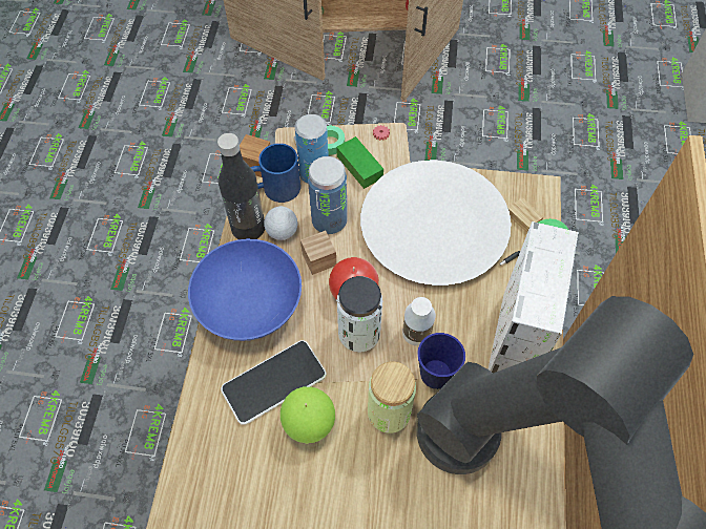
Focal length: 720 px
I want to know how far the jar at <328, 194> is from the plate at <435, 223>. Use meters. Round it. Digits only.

0.22

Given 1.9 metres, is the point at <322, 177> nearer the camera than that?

Yes.

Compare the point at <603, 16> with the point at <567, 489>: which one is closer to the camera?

point at <567, 489>

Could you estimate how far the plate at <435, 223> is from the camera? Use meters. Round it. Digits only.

1.24

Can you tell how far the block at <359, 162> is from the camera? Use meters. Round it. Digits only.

1.27

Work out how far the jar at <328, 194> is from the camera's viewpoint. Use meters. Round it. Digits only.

1.13

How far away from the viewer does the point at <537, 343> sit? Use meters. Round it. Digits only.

0.95

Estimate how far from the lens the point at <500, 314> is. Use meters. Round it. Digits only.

1.14

